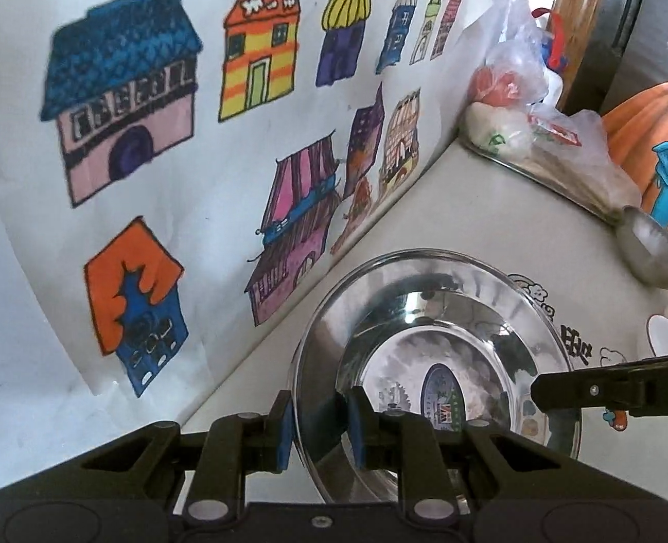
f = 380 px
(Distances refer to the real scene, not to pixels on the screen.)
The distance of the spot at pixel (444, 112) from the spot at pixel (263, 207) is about 32.5 centimetres.
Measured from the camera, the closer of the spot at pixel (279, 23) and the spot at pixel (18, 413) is the spot at pixel (18, 413).
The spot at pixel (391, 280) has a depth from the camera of 19.0 centimetres.
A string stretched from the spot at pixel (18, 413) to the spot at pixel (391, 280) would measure 17.0 centimetres.
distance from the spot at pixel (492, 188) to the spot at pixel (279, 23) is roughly 37.9 centimetres
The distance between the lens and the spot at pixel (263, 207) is 16.9 centimetres.
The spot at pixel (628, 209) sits 38.6 centimetres from the camera.
